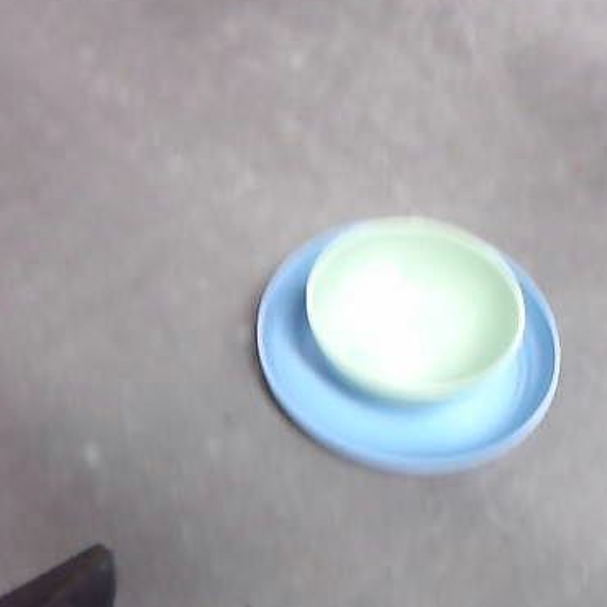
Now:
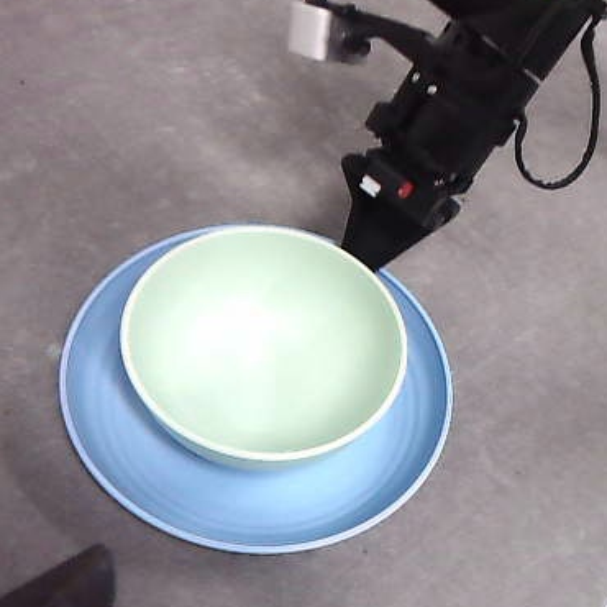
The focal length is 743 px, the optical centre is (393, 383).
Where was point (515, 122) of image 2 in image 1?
moved
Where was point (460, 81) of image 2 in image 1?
moved
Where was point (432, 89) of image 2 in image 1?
moved
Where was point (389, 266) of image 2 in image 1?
hidden
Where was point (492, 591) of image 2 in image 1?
out of view
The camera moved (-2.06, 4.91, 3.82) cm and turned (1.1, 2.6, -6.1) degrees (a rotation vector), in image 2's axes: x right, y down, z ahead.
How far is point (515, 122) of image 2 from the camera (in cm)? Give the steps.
Match in image 1: it moved, so can't triangulate
Depth by eye ≈ 40.1 cm
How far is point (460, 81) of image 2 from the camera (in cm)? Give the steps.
Match in image 1: it moved, so can't triangulate
Depth by eye ≈ 37.5 cm
